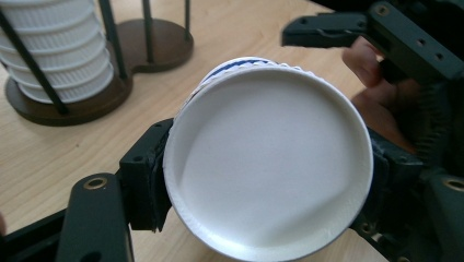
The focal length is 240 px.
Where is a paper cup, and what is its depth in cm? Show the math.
Pixel: (268, 163)
Edge pixels: (183, 107), (352, 219)
Apparent size = sqrt((352 - 183)^2 + (219 - 107)^2) = 203 px
Actual size: about 6.6 cm
Distance = focal length * actual size / apparent size = 240 * 6.6 / 203 = 7.8 cm
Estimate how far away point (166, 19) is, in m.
0.353
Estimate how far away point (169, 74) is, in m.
0.271
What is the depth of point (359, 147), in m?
0.077
